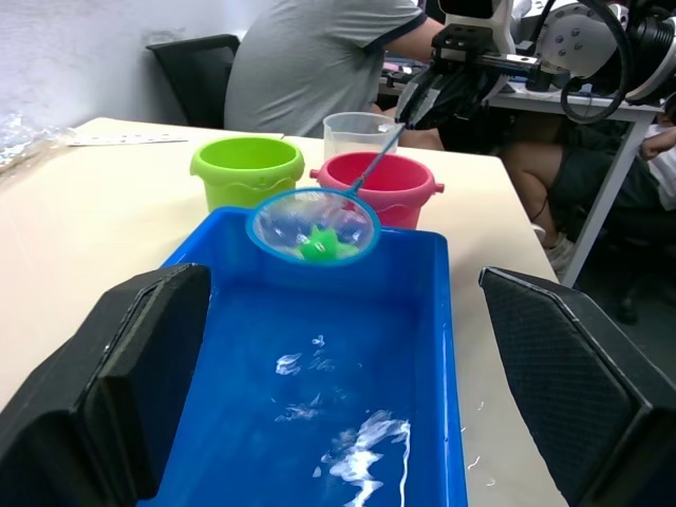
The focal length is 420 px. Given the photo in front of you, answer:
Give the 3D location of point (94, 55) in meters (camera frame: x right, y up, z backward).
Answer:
(-0.471, 0.384, -0.829)

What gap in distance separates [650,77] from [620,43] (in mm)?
39

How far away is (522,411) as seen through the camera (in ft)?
0.27

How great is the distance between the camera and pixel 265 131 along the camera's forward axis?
101.4 cm

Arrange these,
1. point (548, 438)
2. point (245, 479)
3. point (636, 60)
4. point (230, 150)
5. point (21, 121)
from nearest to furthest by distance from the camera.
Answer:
point (548, 438) < point (245, 479) < point (636, 60) < point (230, 150) < point (21, 121)

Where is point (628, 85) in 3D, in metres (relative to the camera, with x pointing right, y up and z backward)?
(0.227, 0.124, -0.311)

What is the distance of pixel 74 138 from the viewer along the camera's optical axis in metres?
0.73

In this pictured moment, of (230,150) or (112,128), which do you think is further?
(112,128)

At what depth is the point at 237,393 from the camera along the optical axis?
0.28 m

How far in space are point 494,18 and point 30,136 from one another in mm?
711

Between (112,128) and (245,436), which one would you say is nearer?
(245,436)

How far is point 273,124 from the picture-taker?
3.288ft

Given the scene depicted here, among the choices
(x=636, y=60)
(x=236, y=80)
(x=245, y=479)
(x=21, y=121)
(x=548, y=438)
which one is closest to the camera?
(x=548, y=438)

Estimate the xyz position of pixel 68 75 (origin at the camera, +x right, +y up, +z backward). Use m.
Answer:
(-0.490, 0.322, -0.776)

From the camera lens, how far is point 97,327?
0.206 ft

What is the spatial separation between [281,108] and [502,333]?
970mm

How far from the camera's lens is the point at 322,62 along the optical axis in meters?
0.93

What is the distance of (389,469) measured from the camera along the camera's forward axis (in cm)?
23.7

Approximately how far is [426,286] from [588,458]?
26.6 cm

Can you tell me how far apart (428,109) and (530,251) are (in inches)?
10.46

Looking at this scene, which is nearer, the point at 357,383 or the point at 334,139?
the point at 357,383

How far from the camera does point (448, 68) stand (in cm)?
32.6

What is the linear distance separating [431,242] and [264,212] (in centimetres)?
13.2
